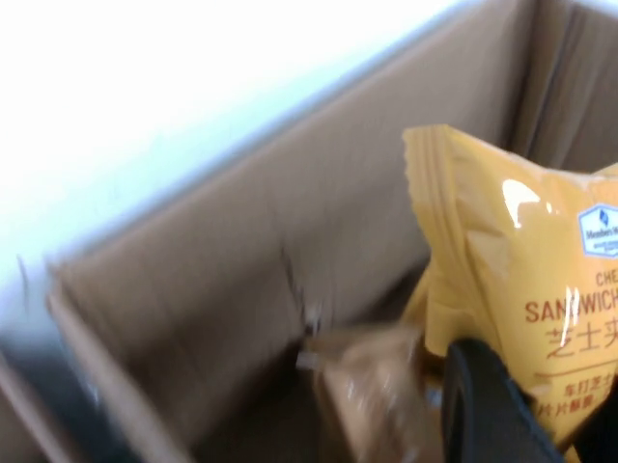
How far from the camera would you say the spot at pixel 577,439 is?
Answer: 10.9 cm.
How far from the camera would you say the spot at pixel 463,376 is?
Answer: 9.5 cm.
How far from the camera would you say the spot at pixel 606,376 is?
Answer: 10.0 cm.
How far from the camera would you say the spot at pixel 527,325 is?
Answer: 9.3 cm.
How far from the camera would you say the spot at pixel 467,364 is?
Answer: 10.0 cm.
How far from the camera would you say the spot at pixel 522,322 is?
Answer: 9.3 cm.
